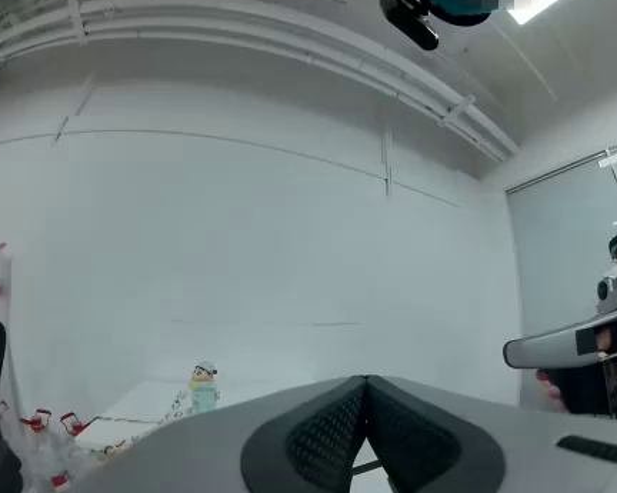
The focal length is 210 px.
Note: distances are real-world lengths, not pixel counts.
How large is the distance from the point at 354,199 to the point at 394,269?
538 millimetres

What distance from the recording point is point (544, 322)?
3.270ft

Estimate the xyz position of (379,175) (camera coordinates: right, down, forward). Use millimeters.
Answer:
(499, -539, 1507)

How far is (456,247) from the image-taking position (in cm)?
153.8

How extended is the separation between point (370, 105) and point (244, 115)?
3.528 ft

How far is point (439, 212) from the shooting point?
62.30 inches

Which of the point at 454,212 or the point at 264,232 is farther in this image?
the point at 454,212

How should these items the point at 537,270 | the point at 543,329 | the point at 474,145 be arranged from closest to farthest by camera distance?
the point at 543,329 → the point at 537,270 → the point at 474,145

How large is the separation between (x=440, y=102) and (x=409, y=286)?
1.46m

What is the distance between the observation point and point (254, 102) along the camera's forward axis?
141.6 centimetres

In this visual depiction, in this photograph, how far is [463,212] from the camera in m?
1.68

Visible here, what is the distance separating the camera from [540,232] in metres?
1.17

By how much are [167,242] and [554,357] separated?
1.34m

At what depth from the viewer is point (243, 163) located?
127.3cm

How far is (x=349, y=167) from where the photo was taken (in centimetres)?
145.2

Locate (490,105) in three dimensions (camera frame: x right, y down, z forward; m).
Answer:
(1.742, -1.565, 1.537)

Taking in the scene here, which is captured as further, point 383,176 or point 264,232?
point 383,176

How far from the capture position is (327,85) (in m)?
1.64

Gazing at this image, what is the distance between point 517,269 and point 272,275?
6.645ft

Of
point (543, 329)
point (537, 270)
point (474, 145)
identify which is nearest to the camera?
point (543, 329)

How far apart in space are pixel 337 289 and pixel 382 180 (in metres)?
0.87

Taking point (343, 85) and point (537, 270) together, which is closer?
point (537, 270)

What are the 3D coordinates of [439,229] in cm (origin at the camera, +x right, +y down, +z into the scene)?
(104.2, -16.4, 153.6)
